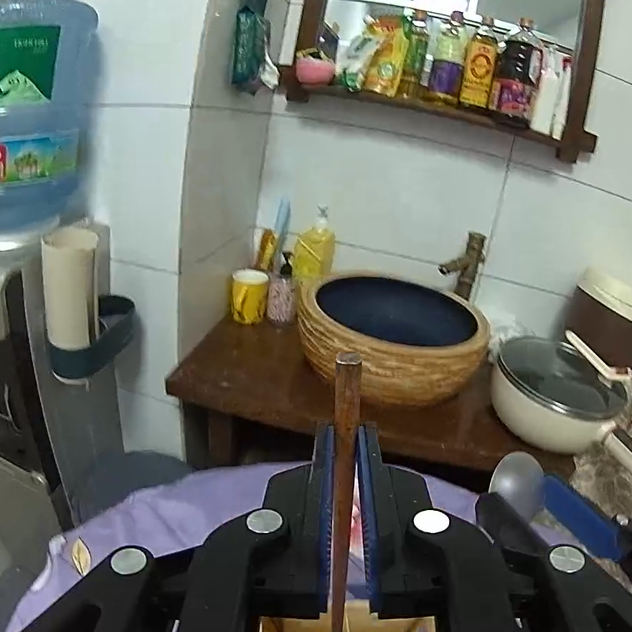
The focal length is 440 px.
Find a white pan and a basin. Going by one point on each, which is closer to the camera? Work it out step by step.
White pan: at (548, 394), depth ≈ 70.0 cm
Basin: at (380, 306), depth ≈ 101.9 cm
Compare the depths: 70.0 < 101.9
Answer: white pan
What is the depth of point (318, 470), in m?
0.095
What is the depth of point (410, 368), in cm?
72.5
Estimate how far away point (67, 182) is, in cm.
62.5
